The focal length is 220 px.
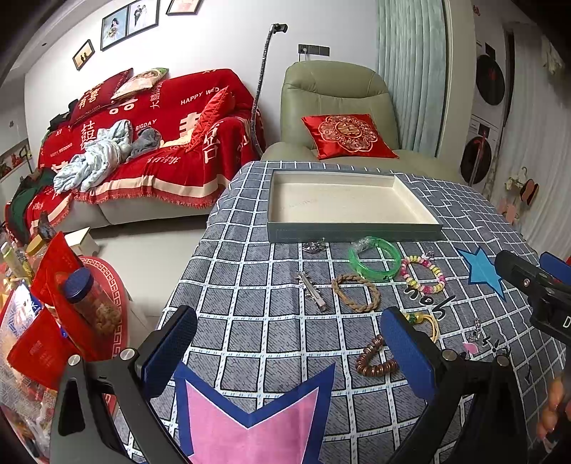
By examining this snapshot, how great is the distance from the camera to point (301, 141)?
3.868 ft

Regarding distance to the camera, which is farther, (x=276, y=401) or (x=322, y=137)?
(x=322, y=137)

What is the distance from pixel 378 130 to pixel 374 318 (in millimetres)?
1348

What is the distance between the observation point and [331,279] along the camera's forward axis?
10.48 inches

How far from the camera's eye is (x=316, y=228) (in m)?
0.30

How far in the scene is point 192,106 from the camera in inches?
48.78

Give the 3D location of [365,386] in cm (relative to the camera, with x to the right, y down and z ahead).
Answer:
(7.1, 13.0, 16.2)

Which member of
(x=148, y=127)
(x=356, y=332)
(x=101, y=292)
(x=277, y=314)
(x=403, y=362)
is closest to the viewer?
(x=403, y=362)

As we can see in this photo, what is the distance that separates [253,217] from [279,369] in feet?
0.86

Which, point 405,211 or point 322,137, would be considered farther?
point 322,137

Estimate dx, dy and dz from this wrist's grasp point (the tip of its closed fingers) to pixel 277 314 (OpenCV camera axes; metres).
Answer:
(-0.011, 0.041, 0.099)

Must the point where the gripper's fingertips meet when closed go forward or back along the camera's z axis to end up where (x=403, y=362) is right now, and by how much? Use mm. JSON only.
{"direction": "back", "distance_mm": 55}

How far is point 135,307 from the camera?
51.3 cm

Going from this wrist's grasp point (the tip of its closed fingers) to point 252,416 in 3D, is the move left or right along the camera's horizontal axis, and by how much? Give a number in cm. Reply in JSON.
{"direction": "left", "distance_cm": 3.0}

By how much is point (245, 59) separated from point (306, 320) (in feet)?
6.28

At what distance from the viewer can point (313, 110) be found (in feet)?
3.77

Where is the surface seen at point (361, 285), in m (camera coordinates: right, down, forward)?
(0.090, 0.051, 0.257)

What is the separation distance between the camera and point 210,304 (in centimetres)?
23.9

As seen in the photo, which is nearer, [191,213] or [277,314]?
[277,314]

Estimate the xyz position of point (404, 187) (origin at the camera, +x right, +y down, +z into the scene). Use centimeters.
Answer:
(25.8, -12.7, 42.9)

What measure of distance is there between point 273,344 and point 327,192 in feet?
1.09

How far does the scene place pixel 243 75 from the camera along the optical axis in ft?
4.44

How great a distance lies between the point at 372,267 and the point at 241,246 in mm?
188

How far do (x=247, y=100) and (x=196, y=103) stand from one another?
379 millimetres

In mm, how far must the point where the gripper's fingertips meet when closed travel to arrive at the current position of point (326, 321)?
109

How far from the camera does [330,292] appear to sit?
25.1 centimetres

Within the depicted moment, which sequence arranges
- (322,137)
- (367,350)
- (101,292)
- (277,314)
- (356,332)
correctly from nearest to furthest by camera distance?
(367,350) → (356,332) → (277,314) → (101,292) → (322,137)
